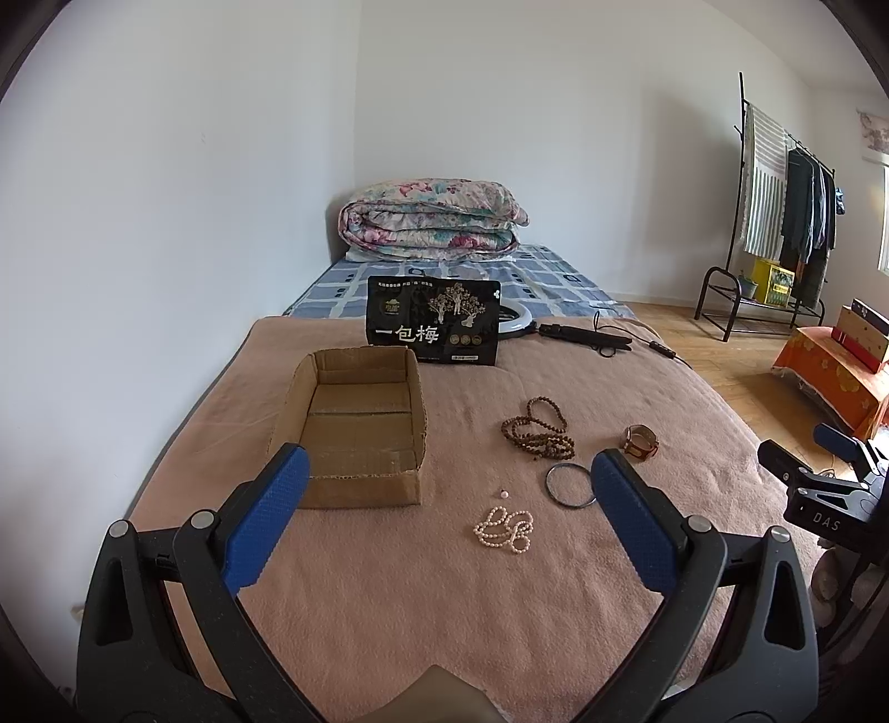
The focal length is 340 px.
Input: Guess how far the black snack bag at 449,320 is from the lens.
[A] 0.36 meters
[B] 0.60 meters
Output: B
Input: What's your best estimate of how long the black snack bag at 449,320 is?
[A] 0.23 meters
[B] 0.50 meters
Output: A
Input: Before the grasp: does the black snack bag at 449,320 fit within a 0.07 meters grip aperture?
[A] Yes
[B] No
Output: B
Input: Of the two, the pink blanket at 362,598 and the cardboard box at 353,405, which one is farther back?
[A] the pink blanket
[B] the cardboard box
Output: B
